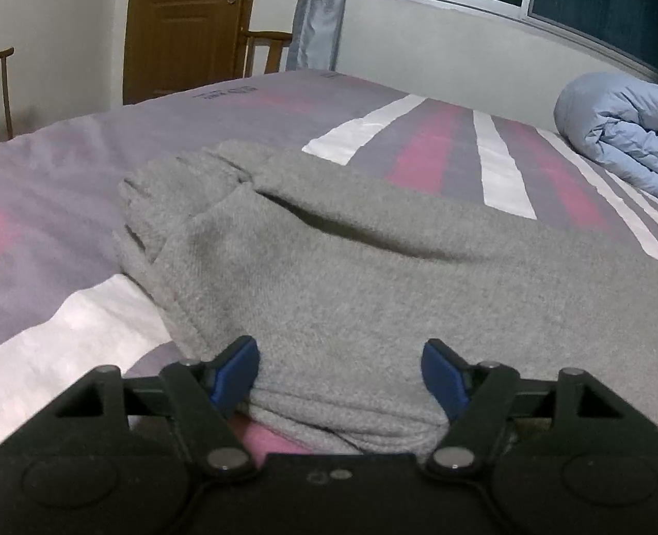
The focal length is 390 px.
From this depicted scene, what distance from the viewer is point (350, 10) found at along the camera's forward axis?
1447 millimetres

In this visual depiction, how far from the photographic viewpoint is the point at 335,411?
131 millimetres

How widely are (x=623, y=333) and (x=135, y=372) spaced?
0.260m

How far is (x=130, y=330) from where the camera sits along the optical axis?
0.159 metres

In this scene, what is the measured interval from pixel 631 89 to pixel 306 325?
920 millimetres

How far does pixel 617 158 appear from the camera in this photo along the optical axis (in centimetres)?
65.1

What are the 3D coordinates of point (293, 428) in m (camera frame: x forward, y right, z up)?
(0.128, -0.013, -0.057)

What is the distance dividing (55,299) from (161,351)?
0.237 ft

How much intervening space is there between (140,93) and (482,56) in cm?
182.5

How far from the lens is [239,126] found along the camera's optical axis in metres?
0.467

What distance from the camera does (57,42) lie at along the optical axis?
136.3cm

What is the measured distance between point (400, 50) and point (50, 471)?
5.815ft

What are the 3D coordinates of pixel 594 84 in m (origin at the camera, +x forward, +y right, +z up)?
(0.708, 0.656, 0.452)

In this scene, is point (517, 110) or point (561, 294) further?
point (517, 110)

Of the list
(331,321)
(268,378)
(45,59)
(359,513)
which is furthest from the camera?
(45,59)

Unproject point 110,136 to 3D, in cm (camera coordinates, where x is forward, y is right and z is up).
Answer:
(38.0, -25.8, 15.2)

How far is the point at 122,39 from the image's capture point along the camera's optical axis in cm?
171.7

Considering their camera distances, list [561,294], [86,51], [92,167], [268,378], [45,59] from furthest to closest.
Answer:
[86,51], [45,59], [92,167], [561,294], [268,378]

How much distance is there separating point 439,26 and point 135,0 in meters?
1.658

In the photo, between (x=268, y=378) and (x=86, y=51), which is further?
(x=86, y=51)

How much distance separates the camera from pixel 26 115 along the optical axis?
1.387 m

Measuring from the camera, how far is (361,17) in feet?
4.760

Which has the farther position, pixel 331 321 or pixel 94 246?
pixel 94 246
